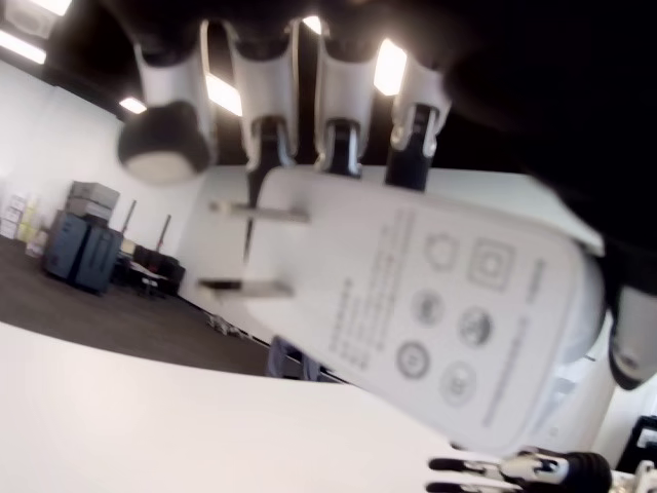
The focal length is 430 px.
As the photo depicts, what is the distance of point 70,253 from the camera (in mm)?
3617

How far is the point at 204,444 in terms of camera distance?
1.166 ft

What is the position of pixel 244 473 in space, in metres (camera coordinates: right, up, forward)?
(-0.070, -0.194, 0.323)

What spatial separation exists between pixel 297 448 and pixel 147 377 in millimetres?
205

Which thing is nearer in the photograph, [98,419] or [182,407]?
[98,419]

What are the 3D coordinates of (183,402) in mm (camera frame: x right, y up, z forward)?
(-167, -179, 453)

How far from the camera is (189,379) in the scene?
0.550 meters

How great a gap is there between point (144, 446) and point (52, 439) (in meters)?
0.086

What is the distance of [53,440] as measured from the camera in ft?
0.749

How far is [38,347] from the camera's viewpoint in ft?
1.263

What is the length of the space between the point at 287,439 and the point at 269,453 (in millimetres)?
70

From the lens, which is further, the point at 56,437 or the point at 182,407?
the point at 182,407

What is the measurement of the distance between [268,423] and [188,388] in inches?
4.42

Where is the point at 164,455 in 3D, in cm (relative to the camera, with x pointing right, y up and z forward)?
(-13.1, -16.8, 29.5)

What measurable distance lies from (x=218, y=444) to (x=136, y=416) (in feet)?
0.275

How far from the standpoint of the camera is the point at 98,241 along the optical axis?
377.1 cm

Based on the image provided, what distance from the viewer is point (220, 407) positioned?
1.604ft

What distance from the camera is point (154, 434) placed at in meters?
0.326

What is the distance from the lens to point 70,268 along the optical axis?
11.875 feet
